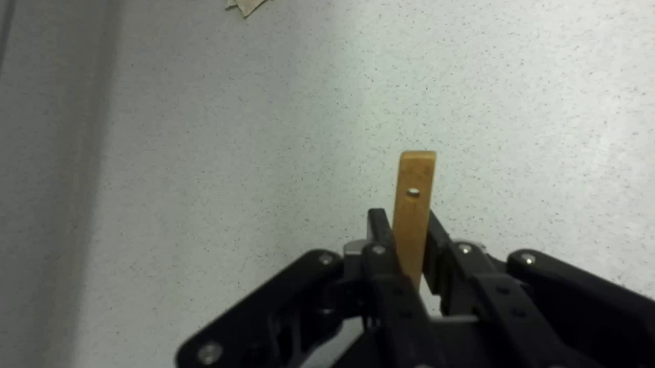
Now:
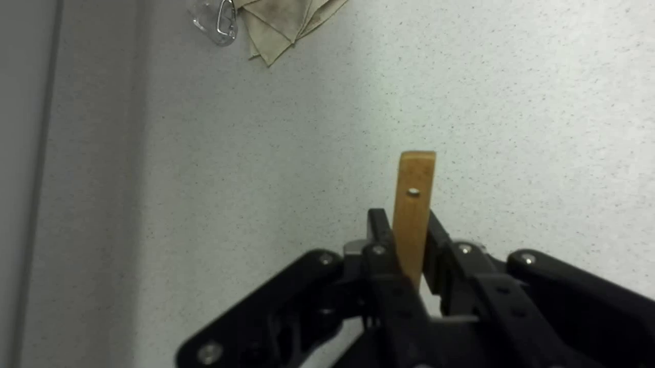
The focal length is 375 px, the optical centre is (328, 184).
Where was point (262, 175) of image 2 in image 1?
[228, 129]
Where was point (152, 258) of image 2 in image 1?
[107, 210]
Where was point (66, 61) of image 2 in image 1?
out of view
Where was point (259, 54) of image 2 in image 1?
[236, 4]
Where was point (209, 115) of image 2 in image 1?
[180, 65]
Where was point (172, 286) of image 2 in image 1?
[125, 240]
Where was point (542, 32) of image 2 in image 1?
out of view
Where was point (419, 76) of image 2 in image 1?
[398, 35]
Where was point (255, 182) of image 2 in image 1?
[220, 136]
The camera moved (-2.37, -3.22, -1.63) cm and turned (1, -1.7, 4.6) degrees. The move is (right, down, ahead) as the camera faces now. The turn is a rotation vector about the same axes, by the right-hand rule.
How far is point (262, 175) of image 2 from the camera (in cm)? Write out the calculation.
Same point in image 1: (228, 129)
Lens distortion: small
Without the rotation = (228, 129) rotated by (-1, 1.7, -4.6) degrees = (236, 144)
Disparity in y = 144 - 175 = -31 px
Pixels from centre = 144 - 184 = -40 px
Depth = (focal length * move down - pixels from centre * move ahead) / disparity = (375 * (-3.22) - (-40) * (-1.63)) / (-31) = (-1207.5 - 65.2) / (-31) = -1272.7 / (-31) = 41.1 cm
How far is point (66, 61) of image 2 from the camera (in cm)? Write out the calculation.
Same point in image 1: out of view, so can't triangulate
Depth: about 47.1 cm
